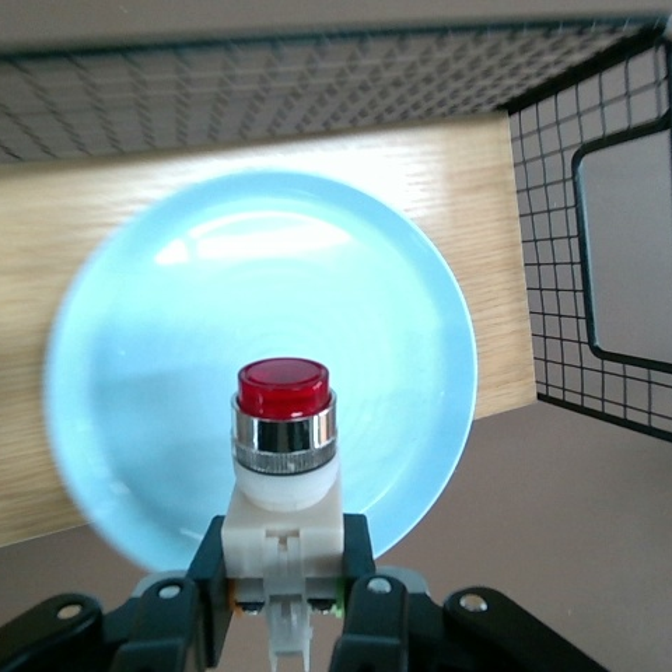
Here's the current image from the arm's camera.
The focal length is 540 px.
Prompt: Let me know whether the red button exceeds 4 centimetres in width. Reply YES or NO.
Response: NO

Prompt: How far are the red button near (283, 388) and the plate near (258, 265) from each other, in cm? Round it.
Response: 12 centimetres

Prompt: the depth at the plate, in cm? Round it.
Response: 24 centimetres

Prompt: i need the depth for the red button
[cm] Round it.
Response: 13 centimetres

